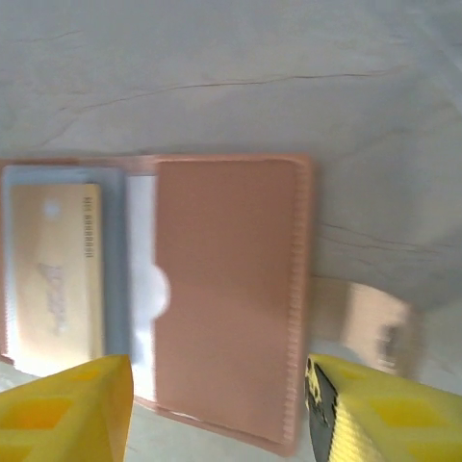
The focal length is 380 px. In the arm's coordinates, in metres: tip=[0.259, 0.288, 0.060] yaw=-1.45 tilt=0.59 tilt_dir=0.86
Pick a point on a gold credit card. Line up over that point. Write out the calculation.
Gold credit card: pixel (55, 274)
Going straight down, the gripper lands at: (271, 324)
Offset right in the image ≈ -0.097 m
Offset up in the image ≈ 0.015 m
Image right, in the arm's axes = (cos(yaw), sin(yaw)) = (cos(-1.45), sin(-1.45)) = (0.121, -0.993)
Image up, in the arm's axes = (-sin(yaw), cos(yaw)) = (0.993, 0.121)
Move = offset right × image right + offset up × image up = -0.097 × (0.121, -0.993) + 0.015 × (0.993, 0.121) = (0.003, 0.098) m
Target = tip + move = (0.259, 0.288) + (0.003, 0.098) = (0.262, 0.386) m
Distance to move = √(0.003² + 0.098²) = 0.098 m
Already lined up (within 0.02 m)? 0.098 ≥ 0.02, so no
